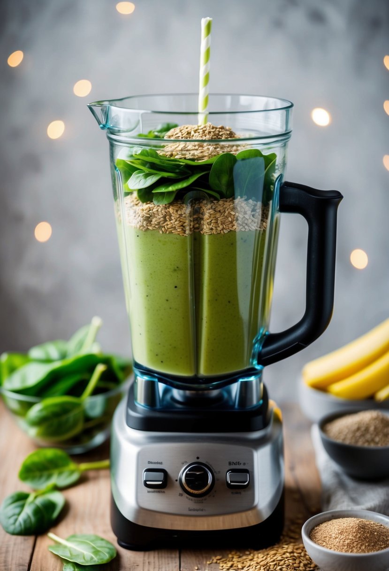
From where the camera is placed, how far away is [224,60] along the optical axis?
3.36 ft

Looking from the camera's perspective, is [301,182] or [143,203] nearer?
[143,203]

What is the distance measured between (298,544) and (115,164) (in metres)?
0.54

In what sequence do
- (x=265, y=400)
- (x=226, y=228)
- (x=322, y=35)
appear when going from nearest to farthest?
(x=226, y=228)
(x=265, y=400)
(x=322, y=35)

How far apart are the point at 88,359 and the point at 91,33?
0.57 metres

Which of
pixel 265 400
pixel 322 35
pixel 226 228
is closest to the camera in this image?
pixel 226 228

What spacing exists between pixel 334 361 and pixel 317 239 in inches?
17.2

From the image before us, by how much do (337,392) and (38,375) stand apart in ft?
1.70

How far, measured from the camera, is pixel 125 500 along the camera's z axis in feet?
2.38

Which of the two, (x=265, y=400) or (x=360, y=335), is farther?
(x=360, y=335)

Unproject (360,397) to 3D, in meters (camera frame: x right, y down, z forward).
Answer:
(0.29, 0.20, 1.02)

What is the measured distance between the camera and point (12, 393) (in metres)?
0.96

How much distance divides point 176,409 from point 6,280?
0.57 meters

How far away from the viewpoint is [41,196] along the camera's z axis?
1110 mm

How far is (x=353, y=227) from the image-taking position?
42.8 inches

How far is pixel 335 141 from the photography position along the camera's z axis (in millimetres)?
1050

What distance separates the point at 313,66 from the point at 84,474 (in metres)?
0.80

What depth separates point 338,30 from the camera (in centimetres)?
100

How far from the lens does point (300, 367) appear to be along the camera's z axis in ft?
3.88

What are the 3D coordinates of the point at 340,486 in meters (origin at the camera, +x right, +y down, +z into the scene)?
(0.21, 0.29, 0.85)

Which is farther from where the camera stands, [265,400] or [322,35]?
[322,35]

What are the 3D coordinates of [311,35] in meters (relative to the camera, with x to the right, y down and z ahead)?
(0.20, -0.43, 1.01)

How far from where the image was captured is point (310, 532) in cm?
70
